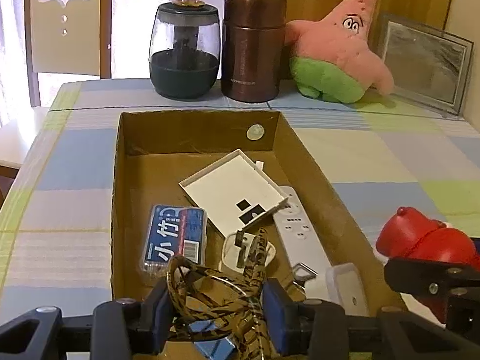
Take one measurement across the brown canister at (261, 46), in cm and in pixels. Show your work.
True span: about 10.7 cm
Edges: (222, 45), (284, 48)
Span in pixels = sqrt((284 - 222)^2 + (48 - 45)^2) = 62 px
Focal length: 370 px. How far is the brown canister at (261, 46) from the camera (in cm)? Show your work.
Distance = focal length * true span / span in pixels = 370 * 10.7 / 62 = 63.9 cm
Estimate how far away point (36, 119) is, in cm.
123.2
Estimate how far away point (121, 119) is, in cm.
42.8
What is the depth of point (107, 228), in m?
0.38
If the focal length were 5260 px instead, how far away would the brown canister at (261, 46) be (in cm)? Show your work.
Distance = focal length * true span / span in pixels = 5260 * 10.7 / 62 = 907.8 cm
